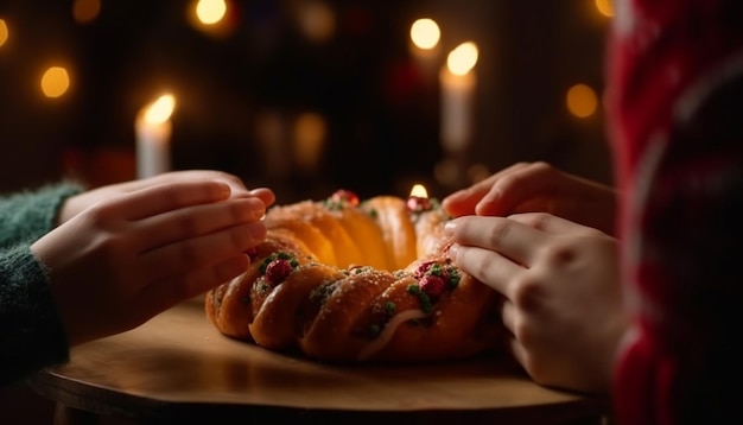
Operator: Judging from the image, how far is the lit candle at (458, 97) from the braided bread wreath at (357, 285)?
[A] 86.0 cm [B] 140.0 cm
Robot: [A] 86.0 cm
Operator: Judging from the image, how far is the surface at (361, 228) from the surface at (23, 59)?
[A] 86.9 cm [B] 42.3 cm
Robot: [A] 86.9 cm
Operator: Judging from the image, how far is the surface at (393, 360) from the surface at (654, 257)?
[A] 24.9 cm [B] 45.9 cm
Robot: [A] 24.9 cm
